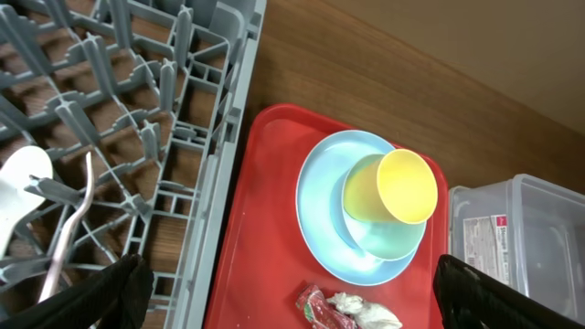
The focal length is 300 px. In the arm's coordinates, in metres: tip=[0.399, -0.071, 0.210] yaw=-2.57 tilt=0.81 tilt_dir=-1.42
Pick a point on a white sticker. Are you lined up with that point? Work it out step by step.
White sticker: at (484, 228)
Where the gripper would land if lowered vertically: (203, 254)
Offset right in the picture ≈ 0.336 m
Offset up in the picture ≈ 0.030 m
Picture right, in the arm's axes = (cos(yaw), sin(yaw)) = (cos(-2.57), sin(-2.57)) = (-0.841, -0.541)
Picture up, in the arm's axes = (-sin(yaw), cos(yaw)) = (0.541, -0.841)
Move = offset right × picture right + offset up × picture up = 0.336 × (-0.841, -0.541) + 0.030 × (0.541, -0.841) = (-0.266, -0.207) m
Goal = tip + move = (0.399, -0.071) + (-0.266, -0.207) = (0.133, -0.278) m
Distance to move = √((-0.266)² + (-0.207)²) = 0.337 m
Lined up (within 0.02 m)? 0.337 ≥ 0.02, so no
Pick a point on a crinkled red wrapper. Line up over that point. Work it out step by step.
Crinkled red wrapper: at (322, 309)
Where the gripper would land if lowered vertically: (203, 254)
Offset right in the picture ≈ 0.127 m
Offset up in the picture ≈ -0.056 m
Picture right, in the arm's axes = (cos(yaw), sin(yaw)) = (cos(-2.57), sin(-2.57)) = (-0.841, -0.541)
Picture up, in the arm's axes = (-sin(yaw), cos(yaw)) = (0.541, -0.841)
Move = offset right × picture right + offset up × picture up = 0.127 × (-0.841, -0.541) + (-0.056) × (0.541, -0.841) = (-0.137, -0.022) m
Goal = tip + move = (0.399, -0.071) + (-0.137, -0.022) = (0.262, -0.093) m
Distance to move = √((-0.137)² + (-0.022)²) = 0.139 m
Lined up before moving (within 0.02 m)? 0.139 ≥ 0.02, so no
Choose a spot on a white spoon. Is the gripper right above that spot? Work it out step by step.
White spoon: at (29, 161)
Where the gripper would land if lowered vertically: (203, 254)
Offset right in the picture ≈ -0.138 m
Offset up in the picture ≈ 0.067 m
Picture right, in the arm's axes = (cos(yaw), sin(yaw)) = (cos(-2.57), sin(-2.57)) = (-0.841, -0.541)
Picture up, in the arm's axes = (-sin(yaw), cos(yaw)) = (0.541, -0.841)
Move = offset right × picture right + offset up × picture up = -0.138 × (-0.841, -0.541) + 0.067 × (0.541, -0.841) = (0.152, 0.018) m
Goal = tip + move = (0.399, -0.071) + (0.152, 0.018) = (0.551, -0.053) m
Distance to move = √(0.152² + 0.018²) = 0.153 m
Lined up (within 0.02 m)? 0.153 ≥ 0.02, so no
